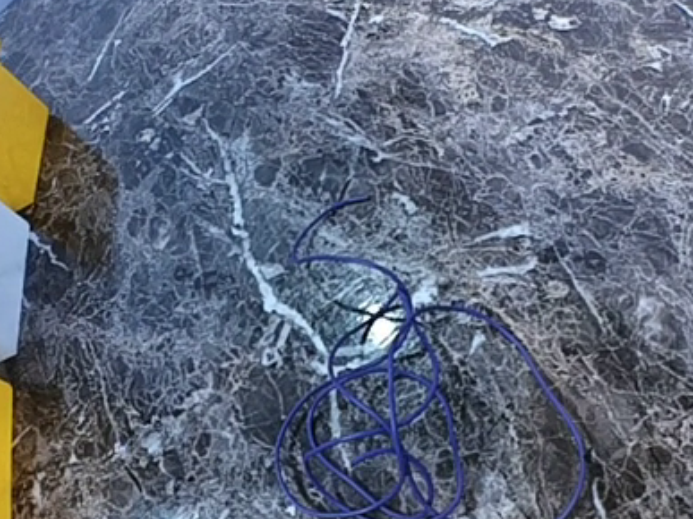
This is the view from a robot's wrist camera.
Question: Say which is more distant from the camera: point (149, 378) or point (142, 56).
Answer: point (142, 56)

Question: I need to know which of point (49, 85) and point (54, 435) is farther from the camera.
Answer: point (49, 85)

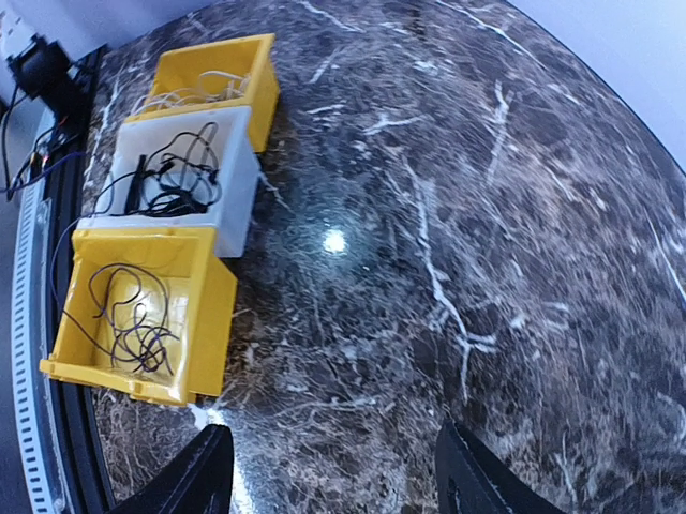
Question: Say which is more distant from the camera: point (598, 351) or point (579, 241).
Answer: point (579, 241)

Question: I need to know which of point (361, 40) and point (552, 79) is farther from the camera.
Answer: point (361, 40)

